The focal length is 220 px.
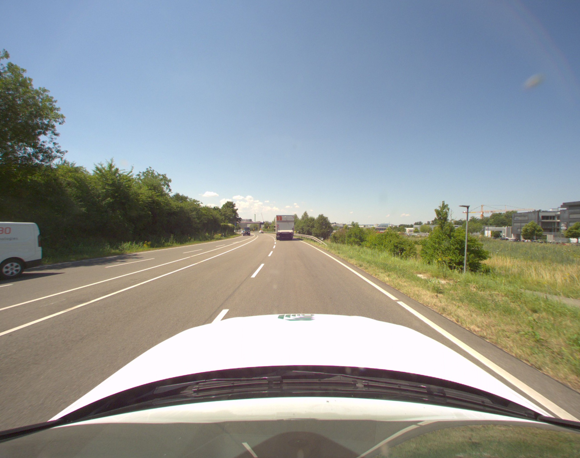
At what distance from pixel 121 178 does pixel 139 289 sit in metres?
21.3

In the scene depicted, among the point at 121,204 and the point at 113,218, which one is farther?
the point at 121,204

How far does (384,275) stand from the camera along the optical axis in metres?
7.17

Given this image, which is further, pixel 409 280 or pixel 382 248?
pixel 382 248

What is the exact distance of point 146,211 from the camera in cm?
2508

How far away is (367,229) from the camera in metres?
40.1

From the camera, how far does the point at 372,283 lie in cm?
634

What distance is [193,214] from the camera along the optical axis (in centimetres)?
3378

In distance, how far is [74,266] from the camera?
10585mm

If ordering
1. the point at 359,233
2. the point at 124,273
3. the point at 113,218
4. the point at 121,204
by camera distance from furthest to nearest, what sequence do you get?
the point at 359,233
the point at 121,204
the point at 113,218
the point at 124,273

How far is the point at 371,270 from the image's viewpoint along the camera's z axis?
811 cm

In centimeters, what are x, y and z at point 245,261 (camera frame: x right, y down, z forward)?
(-222, 163, 1130)

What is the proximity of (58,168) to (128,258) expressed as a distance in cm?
851

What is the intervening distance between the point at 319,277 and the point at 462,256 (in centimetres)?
1554

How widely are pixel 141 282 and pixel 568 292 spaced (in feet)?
59.6

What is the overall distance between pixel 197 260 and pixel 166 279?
482 cm

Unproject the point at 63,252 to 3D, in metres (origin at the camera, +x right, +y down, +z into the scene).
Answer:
(-9.32, 0.95, 9.38)

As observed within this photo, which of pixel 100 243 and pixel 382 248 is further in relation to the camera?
pixel 382 248

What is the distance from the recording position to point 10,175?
13702 mm

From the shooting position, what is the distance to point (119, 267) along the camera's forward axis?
989 centimetres

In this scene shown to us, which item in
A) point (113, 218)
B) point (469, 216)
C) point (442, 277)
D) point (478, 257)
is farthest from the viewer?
point (113, 218)

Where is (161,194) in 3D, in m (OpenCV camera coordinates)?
(-16.31, -4.39, 28.74)

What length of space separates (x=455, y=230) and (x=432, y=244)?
80.3 inches
